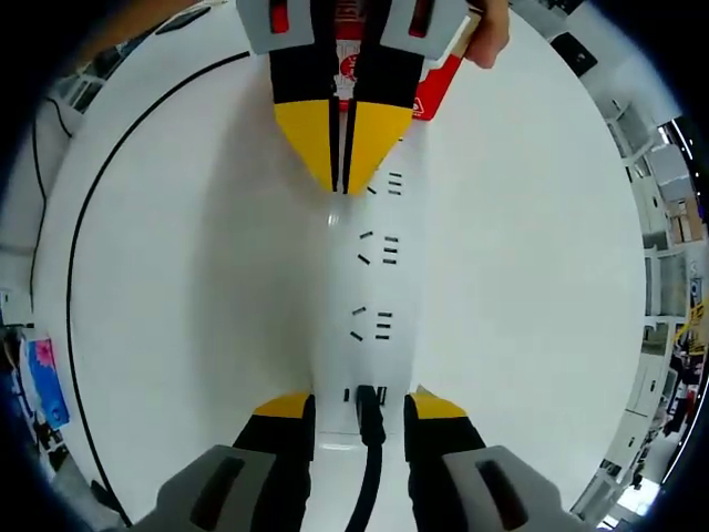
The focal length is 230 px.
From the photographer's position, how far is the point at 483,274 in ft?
0.444

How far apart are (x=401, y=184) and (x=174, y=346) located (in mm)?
178

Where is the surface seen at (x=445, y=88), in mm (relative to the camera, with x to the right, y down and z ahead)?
(54, -118, 100)

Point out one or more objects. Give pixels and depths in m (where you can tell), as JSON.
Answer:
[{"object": "desk", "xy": [71, 261]}, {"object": "black USB plug", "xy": [369, 412], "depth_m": 0.096}]

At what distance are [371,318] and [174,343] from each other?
0.128 metres

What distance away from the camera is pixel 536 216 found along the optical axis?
14.5 centimetres

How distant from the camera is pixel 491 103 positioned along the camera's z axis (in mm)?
150

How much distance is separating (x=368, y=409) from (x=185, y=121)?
24.5 cm

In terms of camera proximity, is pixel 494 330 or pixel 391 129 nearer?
pixel 391 129

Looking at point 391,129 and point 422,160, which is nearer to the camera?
point 391,129

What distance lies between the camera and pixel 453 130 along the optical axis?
0.141 meters

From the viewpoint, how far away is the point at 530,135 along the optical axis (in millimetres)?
153

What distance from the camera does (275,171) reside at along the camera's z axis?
0.126 meters

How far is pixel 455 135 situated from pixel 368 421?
7.52 inches

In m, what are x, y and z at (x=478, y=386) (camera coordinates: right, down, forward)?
(0.081, 0.072, 0.131)

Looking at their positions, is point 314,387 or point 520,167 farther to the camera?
point 520,167

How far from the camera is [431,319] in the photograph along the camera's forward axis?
13.0cm

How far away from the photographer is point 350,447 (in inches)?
4.74
